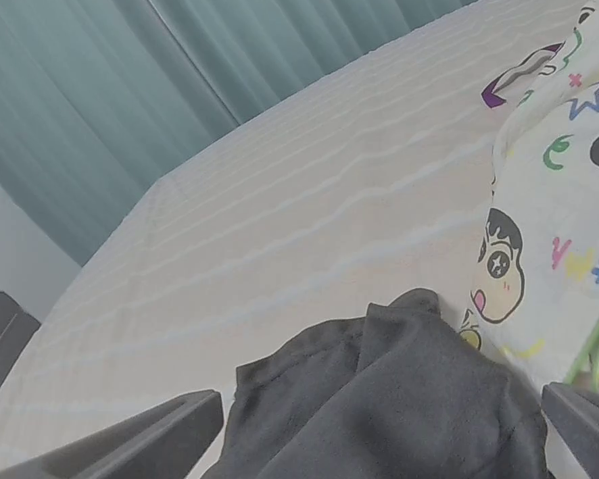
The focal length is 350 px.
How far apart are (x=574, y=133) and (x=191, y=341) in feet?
1.03

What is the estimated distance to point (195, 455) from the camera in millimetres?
83

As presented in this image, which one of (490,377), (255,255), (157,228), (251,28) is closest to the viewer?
(490,377)

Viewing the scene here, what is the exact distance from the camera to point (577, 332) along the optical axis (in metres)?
0.09

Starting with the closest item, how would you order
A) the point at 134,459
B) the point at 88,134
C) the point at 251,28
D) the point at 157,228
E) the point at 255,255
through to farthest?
the point at 134,459 → the point at 255,255 → the point at 157,228 → the point at 251,28 → the point at 88,134

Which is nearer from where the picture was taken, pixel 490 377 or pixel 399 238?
pixel 490 377

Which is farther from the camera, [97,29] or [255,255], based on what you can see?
[97,29]

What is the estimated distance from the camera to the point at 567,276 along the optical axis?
9.4cm

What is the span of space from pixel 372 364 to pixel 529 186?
0.321 feet

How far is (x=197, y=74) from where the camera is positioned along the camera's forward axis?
4.417ft

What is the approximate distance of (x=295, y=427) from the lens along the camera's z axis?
156 millimetres

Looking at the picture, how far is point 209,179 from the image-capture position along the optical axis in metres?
0.76

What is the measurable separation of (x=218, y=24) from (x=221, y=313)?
1248mm

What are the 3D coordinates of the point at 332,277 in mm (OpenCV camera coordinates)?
(23, 27, 249)

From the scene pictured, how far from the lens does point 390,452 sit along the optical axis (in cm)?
11.6

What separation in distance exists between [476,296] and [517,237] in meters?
0.03

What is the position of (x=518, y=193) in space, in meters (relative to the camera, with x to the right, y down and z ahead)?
(0.088, -0.018, 0.124)

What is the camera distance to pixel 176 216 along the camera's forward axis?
0.68 metres

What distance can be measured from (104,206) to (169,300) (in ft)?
5.78

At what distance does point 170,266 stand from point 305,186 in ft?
0.74

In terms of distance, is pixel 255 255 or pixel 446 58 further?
pixel 446 58

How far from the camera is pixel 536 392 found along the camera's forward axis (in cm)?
10.1

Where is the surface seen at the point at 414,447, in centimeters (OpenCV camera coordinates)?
(3.8, 7.6, 11.1)
